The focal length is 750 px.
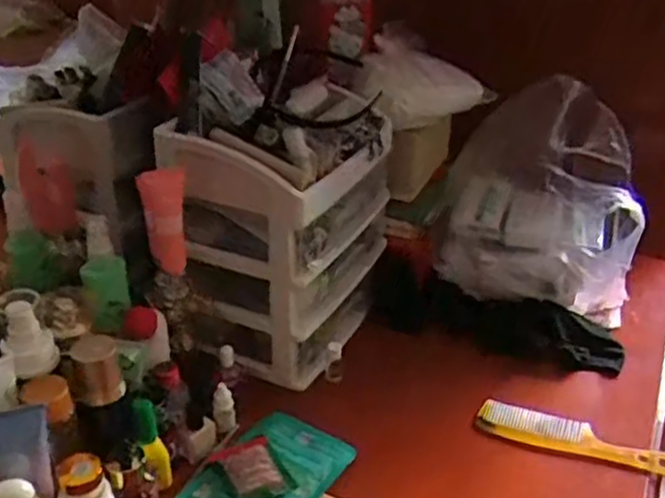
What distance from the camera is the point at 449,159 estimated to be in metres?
1.022

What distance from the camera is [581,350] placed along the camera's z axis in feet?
2.812

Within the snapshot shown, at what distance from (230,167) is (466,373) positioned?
1.123 feet

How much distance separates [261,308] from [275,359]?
0.066 m

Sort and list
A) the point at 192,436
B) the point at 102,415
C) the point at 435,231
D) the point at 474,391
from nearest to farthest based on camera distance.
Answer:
1. the point at 102,415
2. the point at 192,436
3. the point at 474,391
4. the point at 435,231

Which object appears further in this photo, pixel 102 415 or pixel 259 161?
pixel 259 161

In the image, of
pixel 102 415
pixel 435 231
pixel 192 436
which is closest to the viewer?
pixel 102 415

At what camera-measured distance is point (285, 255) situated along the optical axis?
0.735 m

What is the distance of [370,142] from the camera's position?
0.799 meters

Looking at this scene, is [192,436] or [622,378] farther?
[622,378]

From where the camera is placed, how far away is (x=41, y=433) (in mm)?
579

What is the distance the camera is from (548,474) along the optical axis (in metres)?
0.704

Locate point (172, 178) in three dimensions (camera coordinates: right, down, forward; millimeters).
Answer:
(-146, -64, 682)

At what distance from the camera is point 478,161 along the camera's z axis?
1024 mm

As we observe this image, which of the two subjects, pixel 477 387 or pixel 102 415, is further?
pixel 477 387

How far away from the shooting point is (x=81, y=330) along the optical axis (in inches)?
25.99

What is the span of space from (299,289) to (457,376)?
20.3 cm

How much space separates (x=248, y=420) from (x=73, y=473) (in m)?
0.223

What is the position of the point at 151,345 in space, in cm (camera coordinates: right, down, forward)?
(-17.0, 9.0, 69.8)

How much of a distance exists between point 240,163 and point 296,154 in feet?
0.187

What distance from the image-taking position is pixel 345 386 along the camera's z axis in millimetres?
799

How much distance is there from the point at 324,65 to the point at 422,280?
0.289m

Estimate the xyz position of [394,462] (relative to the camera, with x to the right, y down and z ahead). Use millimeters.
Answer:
(60, 206, 717)
